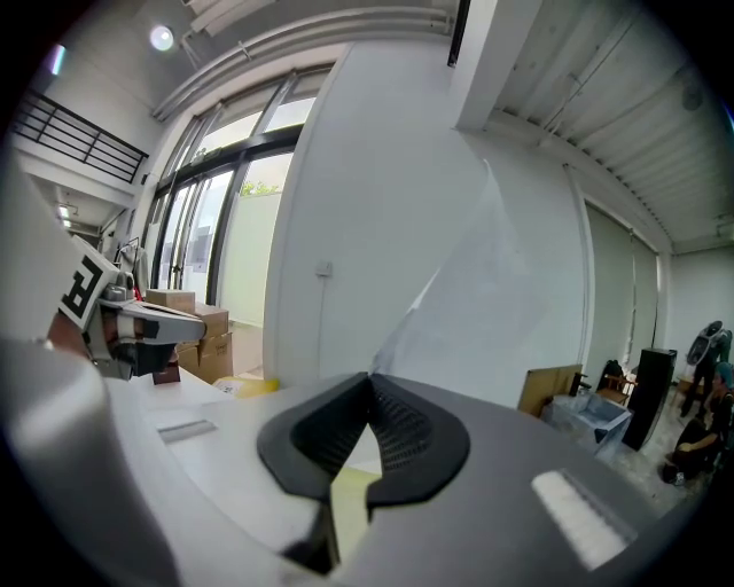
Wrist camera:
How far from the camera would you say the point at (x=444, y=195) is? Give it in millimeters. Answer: 929 mm from the camera.
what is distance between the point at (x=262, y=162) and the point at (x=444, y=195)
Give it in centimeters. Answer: Roughly 188.5 cm in a straight line.
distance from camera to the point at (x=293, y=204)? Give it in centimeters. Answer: It's 101.0 cm away.
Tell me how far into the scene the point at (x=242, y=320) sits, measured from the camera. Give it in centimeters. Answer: I'd estimate 138.7 cm.
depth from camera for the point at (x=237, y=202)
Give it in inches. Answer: That's 57.1 in.
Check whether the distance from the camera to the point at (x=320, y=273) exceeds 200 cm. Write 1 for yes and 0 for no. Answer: 0
